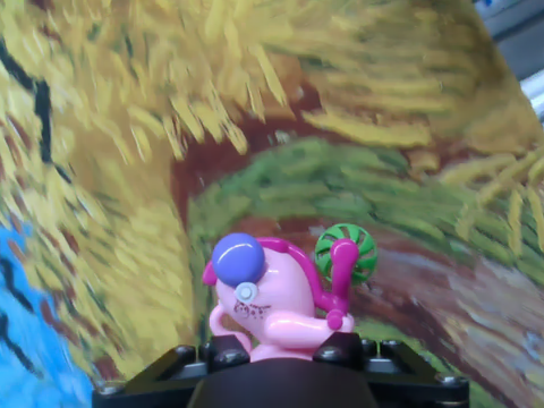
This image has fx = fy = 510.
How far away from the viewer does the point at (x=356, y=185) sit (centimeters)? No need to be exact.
42 cm.
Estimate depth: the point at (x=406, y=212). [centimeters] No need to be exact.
41 cm.
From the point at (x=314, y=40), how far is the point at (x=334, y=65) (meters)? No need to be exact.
0.03 m.
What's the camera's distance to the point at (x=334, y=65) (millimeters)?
418 mm.
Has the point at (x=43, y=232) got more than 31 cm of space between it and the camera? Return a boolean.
True
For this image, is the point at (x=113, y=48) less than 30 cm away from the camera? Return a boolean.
False
